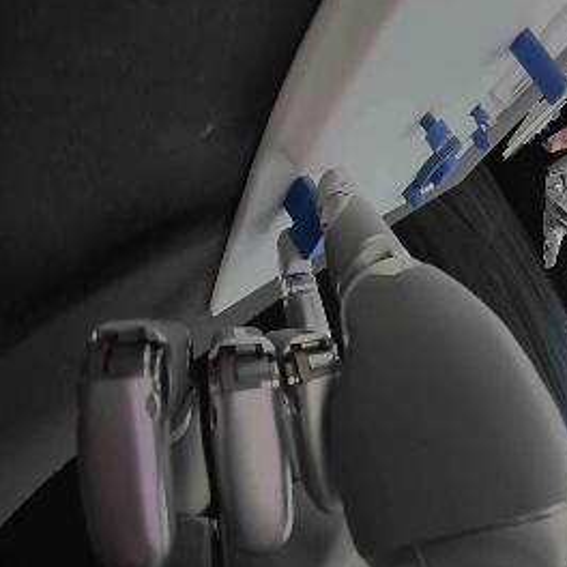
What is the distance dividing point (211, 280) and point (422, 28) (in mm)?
139

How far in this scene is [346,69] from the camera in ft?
0.24

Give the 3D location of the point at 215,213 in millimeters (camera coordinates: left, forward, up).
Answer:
(28, 120, 23)

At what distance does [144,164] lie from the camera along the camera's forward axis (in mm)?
77

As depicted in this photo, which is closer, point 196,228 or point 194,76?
point 194,76

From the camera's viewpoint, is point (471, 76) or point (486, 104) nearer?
point (471, 76)

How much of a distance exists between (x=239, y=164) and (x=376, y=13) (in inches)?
2.47

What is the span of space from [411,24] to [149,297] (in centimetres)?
13.1

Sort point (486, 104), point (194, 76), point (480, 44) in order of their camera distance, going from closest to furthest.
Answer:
point (194, 76) → point (480, 44) → point (486, 104)

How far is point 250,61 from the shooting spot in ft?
0.24

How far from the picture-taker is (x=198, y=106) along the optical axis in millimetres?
75

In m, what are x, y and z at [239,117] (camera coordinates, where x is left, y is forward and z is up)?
(0.016, 0.088, 0.042)

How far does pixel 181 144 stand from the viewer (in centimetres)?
8.1

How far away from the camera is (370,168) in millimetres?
153

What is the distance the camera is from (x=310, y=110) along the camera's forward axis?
85mm

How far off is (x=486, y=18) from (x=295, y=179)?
0.10 metres

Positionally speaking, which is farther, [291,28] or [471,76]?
[471,76]

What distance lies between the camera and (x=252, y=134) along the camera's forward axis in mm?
98

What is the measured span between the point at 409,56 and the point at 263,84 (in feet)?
0.16

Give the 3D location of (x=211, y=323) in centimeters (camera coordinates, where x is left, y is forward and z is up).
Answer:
(5.5, 21.9, -2.3)

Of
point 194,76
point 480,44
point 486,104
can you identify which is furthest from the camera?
point 486,104

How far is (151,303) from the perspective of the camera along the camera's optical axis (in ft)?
0.44
